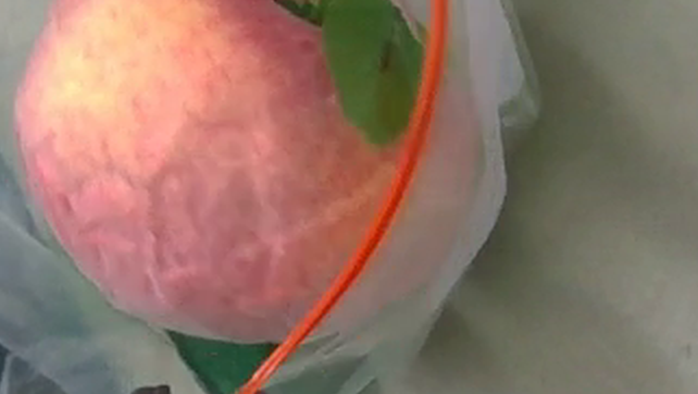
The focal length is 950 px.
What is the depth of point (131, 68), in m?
0.13
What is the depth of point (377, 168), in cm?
12.5
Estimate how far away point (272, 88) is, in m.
0.12
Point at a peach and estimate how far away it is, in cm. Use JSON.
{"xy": [203, 170], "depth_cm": 12.4}
